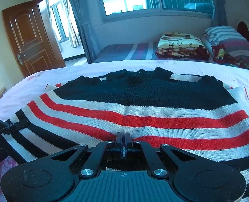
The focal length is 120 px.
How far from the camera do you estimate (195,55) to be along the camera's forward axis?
902mm

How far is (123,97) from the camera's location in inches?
6.72

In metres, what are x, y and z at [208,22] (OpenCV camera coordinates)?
(1.117, -1.068, 1.122)

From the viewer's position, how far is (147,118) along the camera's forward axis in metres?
0.146

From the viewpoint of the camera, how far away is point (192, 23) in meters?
1.220

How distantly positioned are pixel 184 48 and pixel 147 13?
2.807 feet

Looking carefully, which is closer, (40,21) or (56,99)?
(56,99)

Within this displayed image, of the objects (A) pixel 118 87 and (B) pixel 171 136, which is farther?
(A) pixel 118 87

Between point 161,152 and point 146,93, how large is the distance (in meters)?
0.106

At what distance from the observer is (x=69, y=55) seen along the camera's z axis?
326.8 centimetres

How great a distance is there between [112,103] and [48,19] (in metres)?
2.698

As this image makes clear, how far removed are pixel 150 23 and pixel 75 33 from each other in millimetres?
2602

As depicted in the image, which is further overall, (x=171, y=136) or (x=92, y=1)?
(x=92, y=1)

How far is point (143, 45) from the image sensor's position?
57.29 inches

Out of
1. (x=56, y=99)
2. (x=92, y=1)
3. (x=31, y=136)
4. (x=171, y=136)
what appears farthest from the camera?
(x=92, y=1)

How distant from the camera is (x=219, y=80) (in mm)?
192

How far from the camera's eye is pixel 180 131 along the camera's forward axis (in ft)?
0.410

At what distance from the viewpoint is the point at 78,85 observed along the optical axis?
22.5 centimetres

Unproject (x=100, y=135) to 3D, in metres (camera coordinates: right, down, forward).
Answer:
(-0.027, 0.039, 0.134)

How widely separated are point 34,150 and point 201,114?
0.745 ft

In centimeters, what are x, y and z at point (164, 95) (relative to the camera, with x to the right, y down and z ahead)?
(5.7, -0.8, 17.3)

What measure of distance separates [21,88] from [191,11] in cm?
194.6

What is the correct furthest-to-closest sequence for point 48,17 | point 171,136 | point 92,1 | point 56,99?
point 48,17 > point 92,1 > point 56,99 > point 171,136
